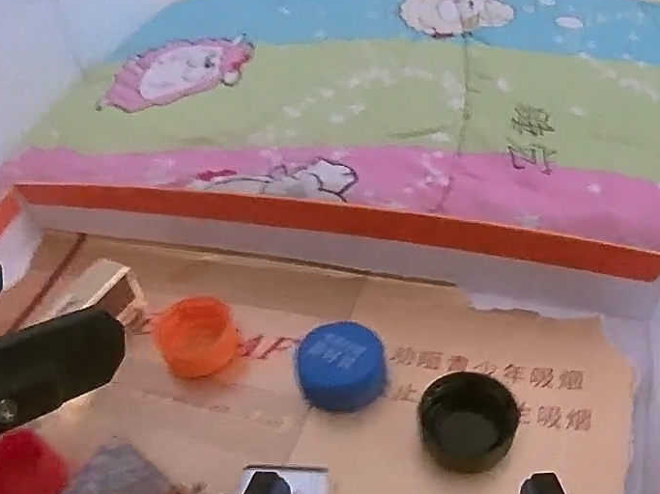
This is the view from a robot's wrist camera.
Suppose the black bottle cap @ column 466, row 410 and the blue cap @ column 342, row 366 swapped spots. In the image, which side of the black bottle cap @ column 466, row 410 would the blue cap @ column 342, row 366 then be on: left or right?
(A) left
(B) right
(B)
Suppose each object is pasted where the other one was. Is the blue cap @ column 342, row 366 now to the right or left of the black bottle cap @ column 466, row 410?
(A) left
(B) right
(B)
